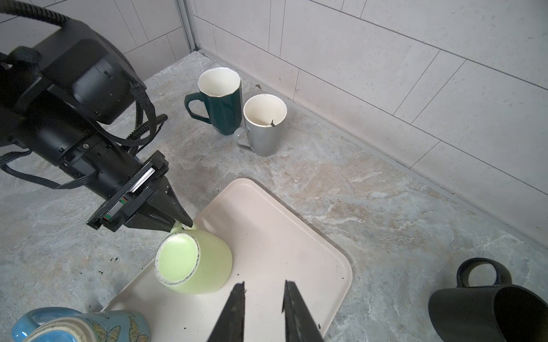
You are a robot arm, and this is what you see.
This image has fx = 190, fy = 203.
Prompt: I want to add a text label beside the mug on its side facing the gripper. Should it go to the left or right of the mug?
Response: right

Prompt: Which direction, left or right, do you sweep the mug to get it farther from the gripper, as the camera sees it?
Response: left

